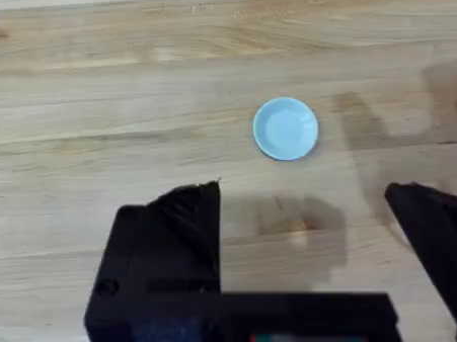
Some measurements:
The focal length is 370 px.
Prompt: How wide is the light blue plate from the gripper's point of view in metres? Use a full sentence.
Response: The width of the light blue plate is 0.078m.

